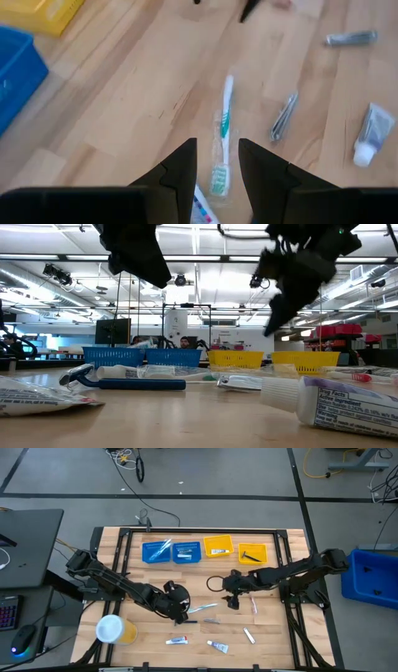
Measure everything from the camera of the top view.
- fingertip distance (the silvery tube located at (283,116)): 7.2 inches
